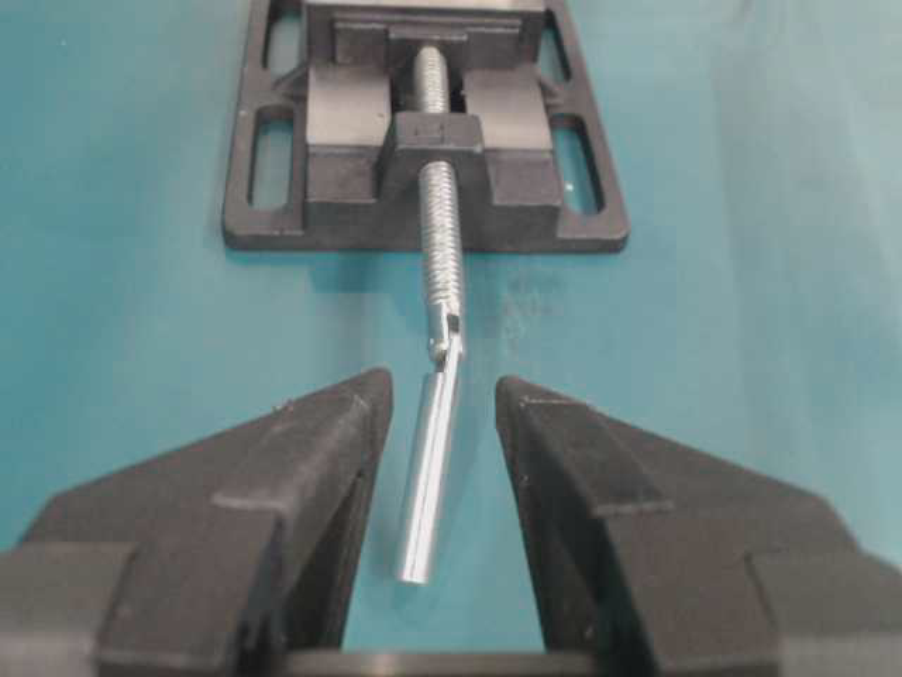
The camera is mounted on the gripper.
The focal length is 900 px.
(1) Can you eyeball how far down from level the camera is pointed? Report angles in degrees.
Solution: about 50 deg
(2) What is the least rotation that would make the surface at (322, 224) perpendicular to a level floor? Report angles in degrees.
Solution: about 4 deg
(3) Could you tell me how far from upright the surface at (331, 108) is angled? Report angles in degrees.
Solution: about 87 deg
